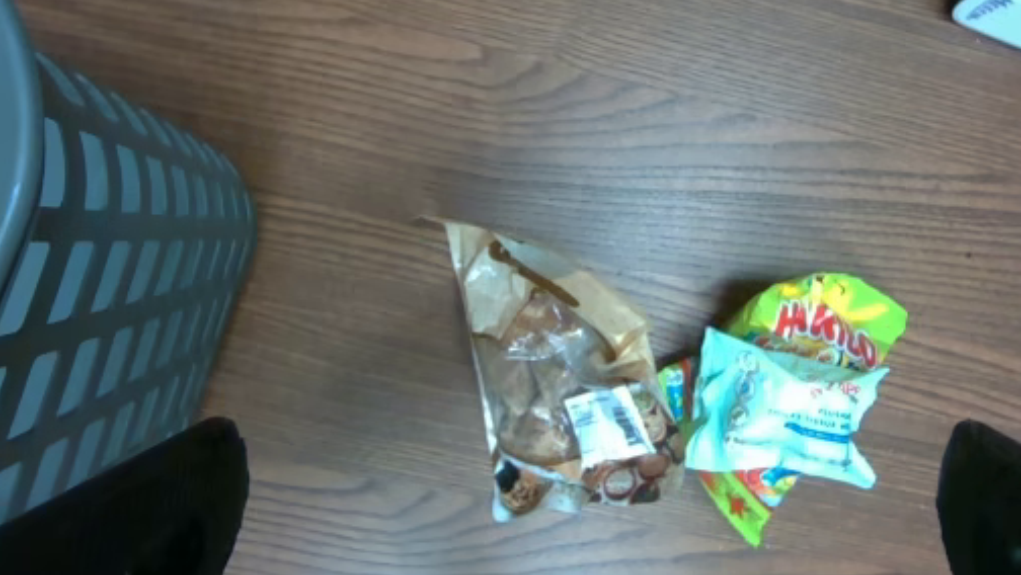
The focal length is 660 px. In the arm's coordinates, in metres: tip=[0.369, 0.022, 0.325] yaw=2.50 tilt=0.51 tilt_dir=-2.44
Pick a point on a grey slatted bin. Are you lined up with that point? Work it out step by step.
Grey slatted bin: pixel (92, 209)
Going straight down, the gripper lands at: (522, 301)
Error right in the image ≈ -0.136 m
Error up in the image ≈ 0.041 m
Image right, in the arm's axes = (cos(yaw), sin(yaw)) = (cos(2.50), sin(2.50)) = (-0.801, 0.598)
Image up, in the arm's axes = (-sin(yaw), cos(yaw)) = (-0.598, -0.801)
Move = error right × image right + error up × image up = -0.136 × (-0.801, 0.598) + 0.041 × (-0.598, -0.801) = (0.084, -0.114) m
Target = tip + move = (0.369, 0.022) + (0.084, -0.114) = (0.453, -0.092) m
Length of the move = √(0.084² + (-0.114)²) = 0.142 m
Lined up (within 0.02 m)? 0.142 ≥ 0.02, so no
